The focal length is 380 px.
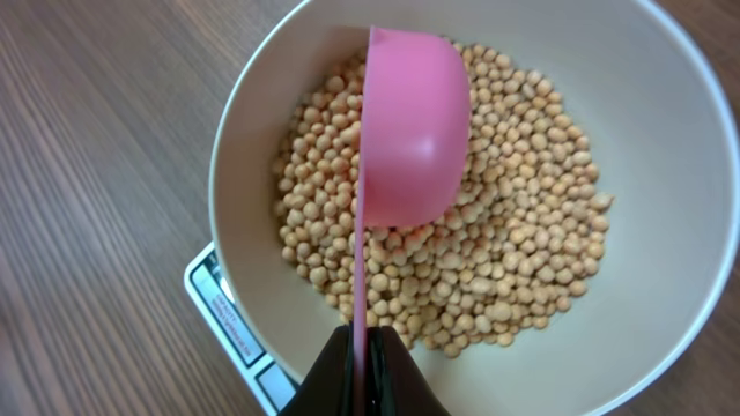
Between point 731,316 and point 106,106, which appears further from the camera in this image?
point 106,106

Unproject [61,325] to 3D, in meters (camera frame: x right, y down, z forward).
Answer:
(-0.208, 0.081, 0.254)

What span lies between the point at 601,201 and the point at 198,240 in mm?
228

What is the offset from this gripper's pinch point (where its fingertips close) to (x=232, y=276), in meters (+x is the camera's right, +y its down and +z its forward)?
(-0.046, -0.011, 0.035)

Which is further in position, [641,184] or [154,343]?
[154,343]

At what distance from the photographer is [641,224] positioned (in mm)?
135

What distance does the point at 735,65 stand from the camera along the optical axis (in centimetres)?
20.5

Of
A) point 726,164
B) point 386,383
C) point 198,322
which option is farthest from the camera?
point 198,322

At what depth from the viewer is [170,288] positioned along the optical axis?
243 millimetres

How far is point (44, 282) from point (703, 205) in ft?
1.198

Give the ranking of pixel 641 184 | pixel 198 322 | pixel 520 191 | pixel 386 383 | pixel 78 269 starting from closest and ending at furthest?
pixel 386 383 → pixel 641 184 → pixel 520 191 → pixel 198 322 → pixel 78 269

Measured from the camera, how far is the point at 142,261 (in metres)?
0.250

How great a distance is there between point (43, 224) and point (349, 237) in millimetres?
250

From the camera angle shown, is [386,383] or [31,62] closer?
[386,383]

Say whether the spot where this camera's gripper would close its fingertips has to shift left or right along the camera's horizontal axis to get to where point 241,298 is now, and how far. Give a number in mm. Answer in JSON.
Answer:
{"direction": "left", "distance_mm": 42}

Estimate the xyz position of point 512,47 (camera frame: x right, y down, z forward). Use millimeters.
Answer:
(63, -68, 160)

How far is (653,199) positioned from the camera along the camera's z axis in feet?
0.430

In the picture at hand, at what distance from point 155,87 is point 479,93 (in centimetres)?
23.1

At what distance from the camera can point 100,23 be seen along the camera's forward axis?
0.292 m

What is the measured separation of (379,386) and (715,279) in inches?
3.90

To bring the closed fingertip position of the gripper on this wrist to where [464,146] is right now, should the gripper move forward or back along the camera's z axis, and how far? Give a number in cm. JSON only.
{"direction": "forward", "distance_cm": 2.3}

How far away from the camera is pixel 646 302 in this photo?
11.9 centimetres

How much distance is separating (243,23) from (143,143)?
11.1 centimetres

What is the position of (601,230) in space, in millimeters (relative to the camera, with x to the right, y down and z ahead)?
(96, 9, 152)

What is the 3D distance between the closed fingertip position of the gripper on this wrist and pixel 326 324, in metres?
0.065

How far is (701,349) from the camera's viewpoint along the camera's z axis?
0.609 feet

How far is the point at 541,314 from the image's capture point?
0.488 ft
